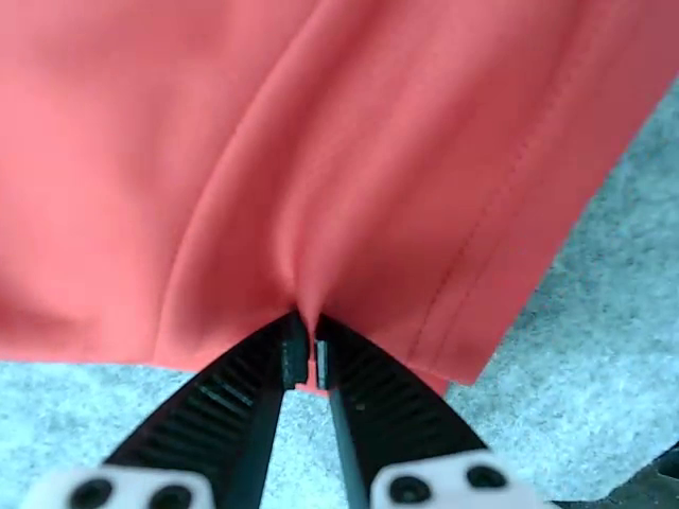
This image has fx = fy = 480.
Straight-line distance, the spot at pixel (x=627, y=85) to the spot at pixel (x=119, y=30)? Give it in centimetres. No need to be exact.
10 centimetres.
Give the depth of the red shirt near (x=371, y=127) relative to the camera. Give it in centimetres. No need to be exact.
10 centimetres.
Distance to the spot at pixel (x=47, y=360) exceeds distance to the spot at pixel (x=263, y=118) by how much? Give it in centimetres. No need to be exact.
3 centimetres.
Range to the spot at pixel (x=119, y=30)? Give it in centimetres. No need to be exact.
9 centimetres.
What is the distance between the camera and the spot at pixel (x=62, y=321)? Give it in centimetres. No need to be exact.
12 centimetres.
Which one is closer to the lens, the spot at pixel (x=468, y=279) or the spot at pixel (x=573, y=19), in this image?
The spot at pixel (x=573, y=19).
